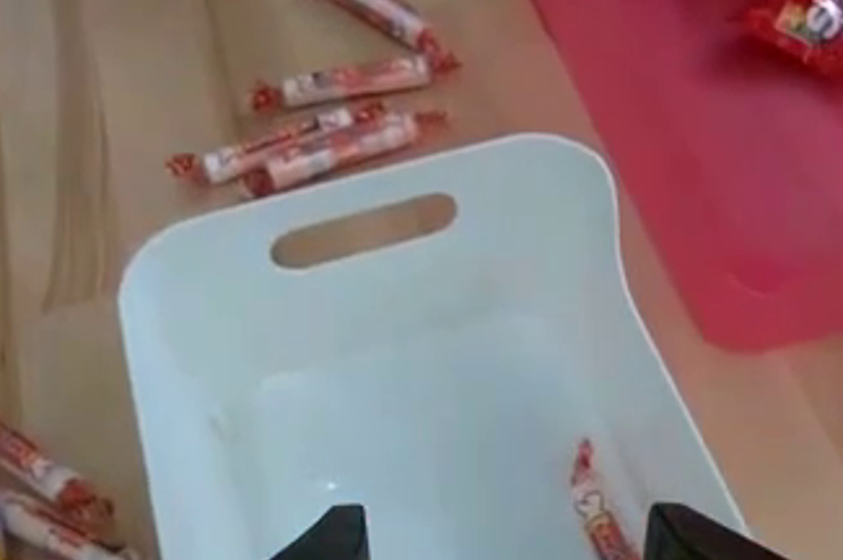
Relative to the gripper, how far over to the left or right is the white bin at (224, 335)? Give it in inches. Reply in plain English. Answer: 3.2 in to the left, roughly.
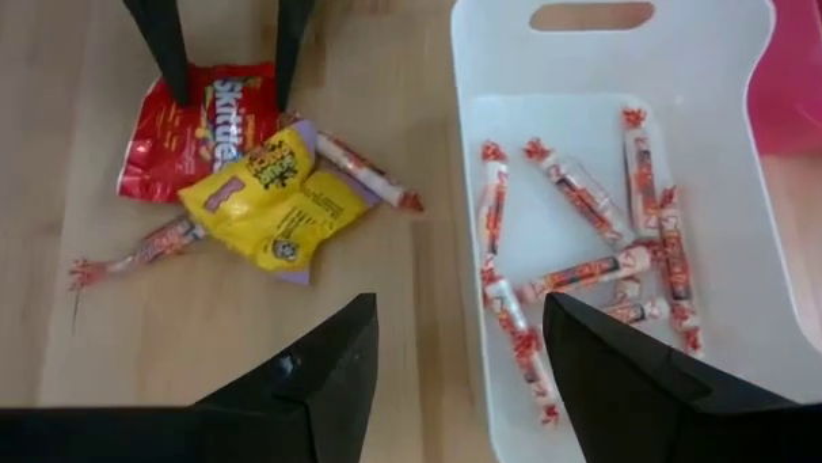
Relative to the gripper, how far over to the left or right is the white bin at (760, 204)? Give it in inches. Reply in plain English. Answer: 5.2 in to the right, roughly.
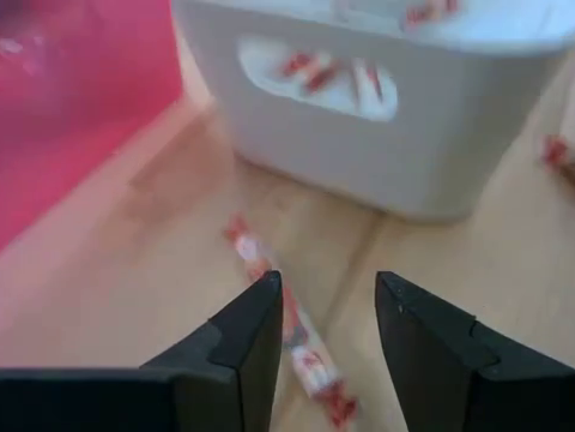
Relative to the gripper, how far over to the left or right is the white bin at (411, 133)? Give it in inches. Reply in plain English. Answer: 1.1 in to the right, roughly.
